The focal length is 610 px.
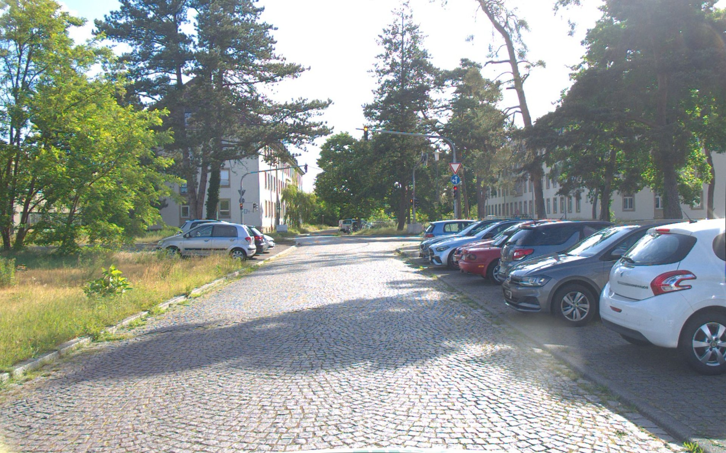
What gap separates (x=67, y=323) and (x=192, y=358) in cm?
277

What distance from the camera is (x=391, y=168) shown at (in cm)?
6901

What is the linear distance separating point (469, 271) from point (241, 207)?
50.4 metres

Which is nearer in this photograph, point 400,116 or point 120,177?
point 120,177

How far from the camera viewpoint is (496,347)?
7.46 m

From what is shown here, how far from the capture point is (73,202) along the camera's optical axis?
2242 cm

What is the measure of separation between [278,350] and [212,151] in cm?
3445

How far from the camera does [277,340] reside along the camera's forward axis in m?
7.79

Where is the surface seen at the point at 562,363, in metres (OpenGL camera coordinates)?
(2.16, -1.49, -6.80)

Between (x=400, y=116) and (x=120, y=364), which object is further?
(x=400, y=116)

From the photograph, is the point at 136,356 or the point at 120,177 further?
the point at 120,177

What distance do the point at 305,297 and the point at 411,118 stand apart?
52831 millimetres

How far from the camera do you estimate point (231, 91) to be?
4650 centimetres

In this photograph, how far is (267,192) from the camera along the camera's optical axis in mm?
78903

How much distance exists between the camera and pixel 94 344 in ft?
26.9

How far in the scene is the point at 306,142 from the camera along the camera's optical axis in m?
45.5

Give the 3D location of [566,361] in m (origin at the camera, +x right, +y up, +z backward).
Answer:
(2.20, -1.47, -6.80)

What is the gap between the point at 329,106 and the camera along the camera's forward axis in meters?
45.5

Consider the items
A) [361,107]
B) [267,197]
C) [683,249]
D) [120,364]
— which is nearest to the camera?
[683,249]

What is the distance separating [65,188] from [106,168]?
5.42ft

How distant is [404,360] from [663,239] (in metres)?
3.29

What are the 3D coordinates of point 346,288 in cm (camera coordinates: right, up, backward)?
(-50, -141, -1365)

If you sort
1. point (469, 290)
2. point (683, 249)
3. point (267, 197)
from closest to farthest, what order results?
point (683, 249), point (469, 290), point (267, 197)
